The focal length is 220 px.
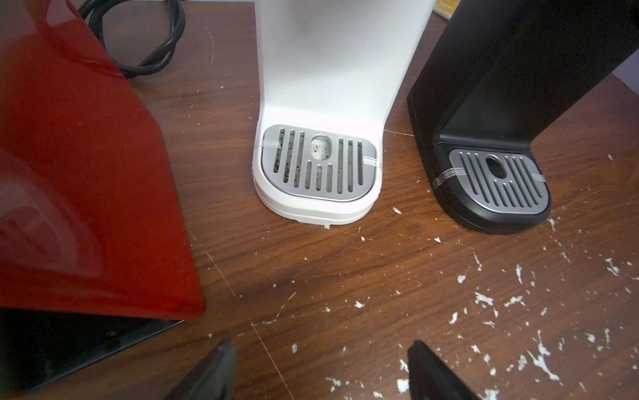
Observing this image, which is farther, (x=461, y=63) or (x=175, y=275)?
(x=461, y=63)

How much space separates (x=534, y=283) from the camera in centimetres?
20.8

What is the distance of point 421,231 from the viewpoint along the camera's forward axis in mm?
212

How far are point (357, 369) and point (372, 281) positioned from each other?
0.192 feet

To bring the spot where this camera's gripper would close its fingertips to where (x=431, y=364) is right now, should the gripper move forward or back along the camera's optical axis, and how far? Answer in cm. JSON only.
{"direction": "back", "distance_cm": 2.1}

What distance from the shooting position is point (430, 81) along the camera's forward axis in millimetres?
242

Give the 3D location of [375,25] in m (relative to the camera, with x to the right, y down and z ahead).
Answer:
(0.039, -0.119, 0.154)

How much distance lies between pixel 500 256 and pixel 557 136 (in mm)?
233

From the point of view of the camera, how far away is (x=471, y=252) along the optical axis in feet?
0.692

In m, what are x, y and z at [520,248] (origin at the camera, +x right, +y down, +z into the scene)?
(0.200, 0.036, 0.223)

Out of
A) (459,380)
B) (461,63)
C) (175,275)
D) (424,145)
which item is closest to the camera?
(459,380)

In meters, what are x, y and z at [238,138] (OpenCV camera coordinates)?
(-0.080, -0.066, 0.223)

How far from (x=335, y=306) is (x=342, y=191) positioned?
0.085m

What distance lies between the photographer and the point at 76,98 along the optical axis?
0.111 m

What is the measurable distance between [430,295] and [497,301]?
2.49 inches

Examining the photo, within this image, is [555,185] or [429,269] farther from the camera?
[555,185]

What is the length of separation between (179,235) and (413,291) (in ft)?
0.607

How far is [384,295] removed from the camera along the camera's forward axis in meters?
0.180

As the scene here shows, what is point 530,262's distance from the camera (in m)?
0.218

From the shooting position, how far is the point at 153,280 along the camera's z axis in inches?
4.32

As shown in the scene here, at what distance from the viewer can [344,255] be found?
0.619 ft

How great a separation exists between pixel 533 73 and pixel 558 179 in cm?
16.6

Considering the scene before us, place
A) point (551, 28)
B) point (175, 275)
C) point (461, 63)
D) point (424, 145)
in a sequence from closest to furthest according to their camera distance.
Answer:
point (175, 275) → point (551, 28) → point (461, 63) → point (424, 145)

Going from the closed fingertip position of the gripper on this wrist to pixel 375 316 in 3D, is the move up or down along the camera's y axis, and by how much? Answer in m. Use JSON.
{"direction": "down", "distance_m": 0.026}

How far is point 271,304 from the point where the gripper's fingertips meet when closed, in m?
0.078

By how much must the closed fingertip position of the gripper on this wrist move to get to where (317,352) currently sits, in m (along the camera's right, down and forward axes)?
(-0.001, 0.042, 0.060)

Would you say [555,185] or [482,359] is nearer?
[482,359]
